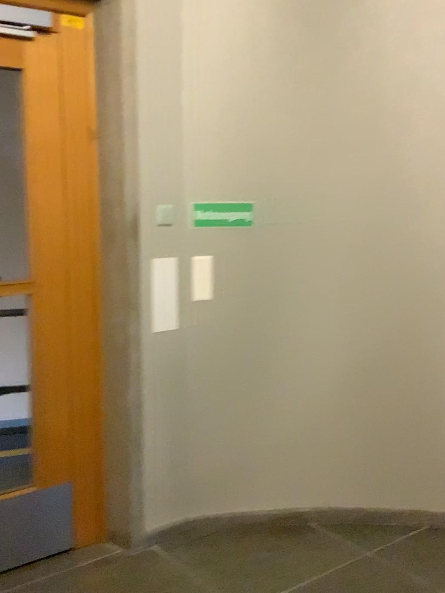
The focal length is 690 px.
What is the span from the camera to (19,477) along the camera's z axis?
3775mm

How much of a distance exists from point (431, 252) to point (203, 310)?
3.57ft

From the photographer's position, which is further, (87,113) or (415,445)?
(415,445)

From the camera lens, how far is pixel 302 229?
3191mm

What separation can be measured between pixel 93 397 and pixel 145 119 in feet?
4.05

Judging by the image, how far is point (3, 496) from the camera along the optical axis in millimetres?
2840

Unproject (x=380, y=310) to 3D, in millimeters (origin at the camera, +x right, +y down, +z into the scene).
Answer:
(742, 63, 3253)

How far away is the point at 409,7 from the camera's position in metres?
3.04

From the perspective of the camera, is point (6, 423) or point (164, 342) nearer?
point (164, 342)

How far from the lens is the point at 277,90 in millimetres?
3081

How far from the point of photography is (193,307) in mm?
3136

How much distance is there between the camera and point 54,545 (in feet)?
9.89

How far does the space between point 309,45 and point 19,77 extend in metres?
1.28

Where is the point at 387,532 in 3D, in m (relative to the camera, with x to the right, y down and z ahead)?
(0.76, 1.10, 3.24)

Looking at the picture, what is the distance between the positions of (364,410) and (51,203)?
1.74 metres

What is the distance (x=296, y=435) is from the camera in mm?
3329

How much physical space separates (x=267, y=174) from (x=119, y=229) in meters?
0.74

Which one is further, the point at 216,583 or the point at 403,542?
the point at 403,542

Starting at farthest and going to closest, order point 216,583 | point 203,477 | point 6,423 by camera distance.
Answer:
point 6,423 > point 203,477 > point 216,583

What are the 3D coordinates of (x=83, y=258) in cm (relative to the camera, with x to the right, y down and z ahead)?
(-60, -16, 295)

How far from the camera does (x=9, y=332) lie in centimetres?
404

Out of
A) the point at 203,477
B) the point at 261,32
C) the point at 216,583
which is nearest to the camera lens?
the point at 216,583

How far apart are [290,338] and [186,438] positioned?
67cm
